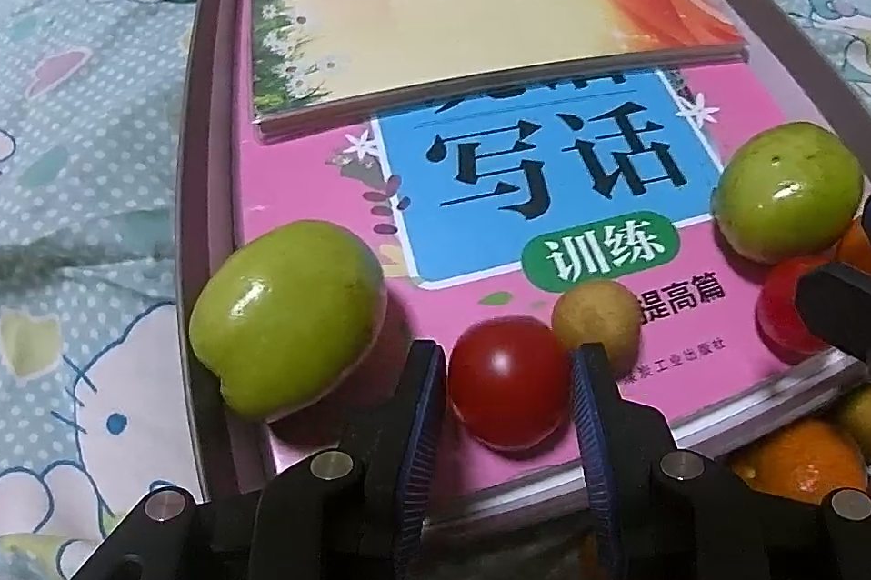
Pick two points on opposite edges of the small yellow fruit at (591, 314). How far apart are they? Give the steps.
Real span ≈ 2.3 cm
Edge pixels: (559, 297), (640, 342)
Span in the image = √((640 - 559)² + (342 - 297)²) = 93 px
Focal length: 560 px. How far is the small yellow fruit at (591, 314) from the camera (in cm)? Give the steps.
Distance = focal length · real span / span in the image = 560 · 2.3 / 93 = 13.8 cm
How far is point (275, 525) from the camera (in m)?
0.063
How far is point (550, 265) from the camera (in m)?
0.162
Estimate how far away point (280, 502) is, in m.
0.068
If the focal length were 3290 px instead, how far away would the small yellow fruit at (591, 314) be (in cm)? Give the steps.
Distance = focal length · real span / span in the image = 3290 · 2.3 / 93 = 81.4 cm
